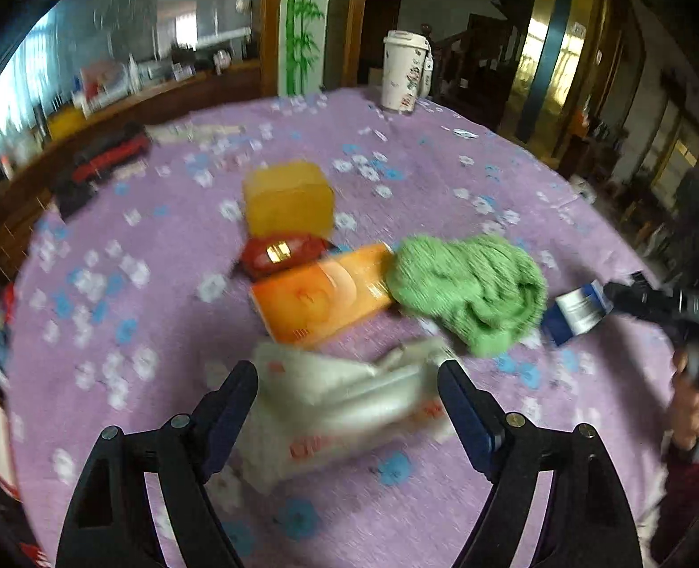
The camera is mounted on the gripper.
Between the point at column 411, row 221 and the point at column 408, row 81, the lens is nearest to the point at column 411, row 221.
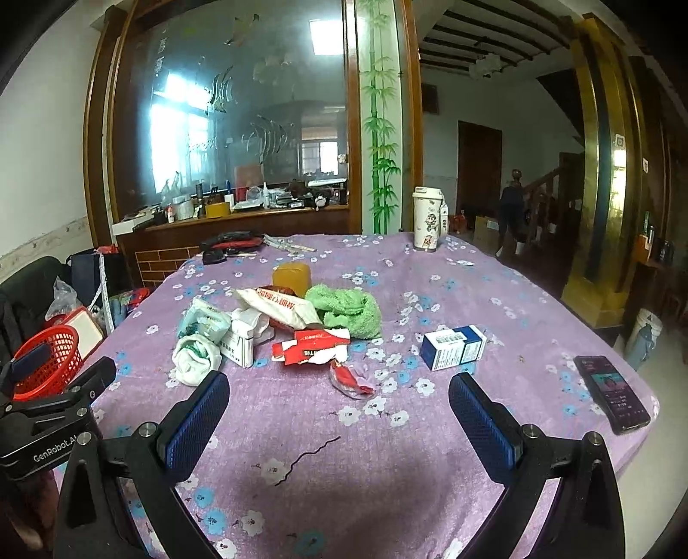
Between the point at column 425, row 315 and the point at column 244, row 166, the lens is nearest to the point at column 425, row 315.
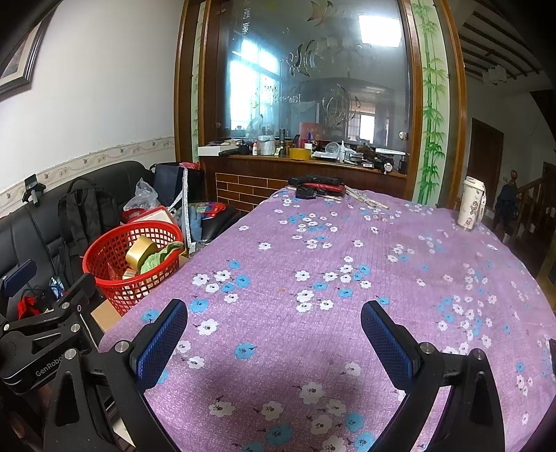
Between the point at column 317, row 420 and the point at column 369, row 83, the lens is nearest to the point at column 317, row 420.
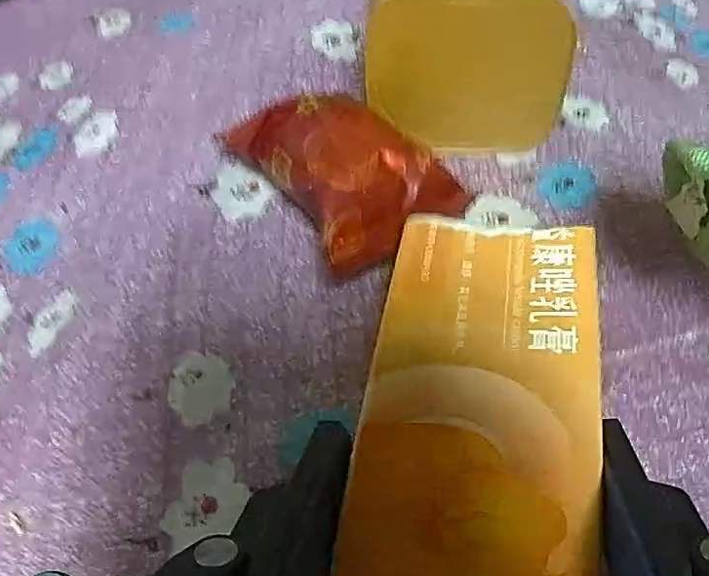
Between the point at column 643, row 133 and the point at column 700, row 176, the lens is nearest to the point at column 700, row 176.
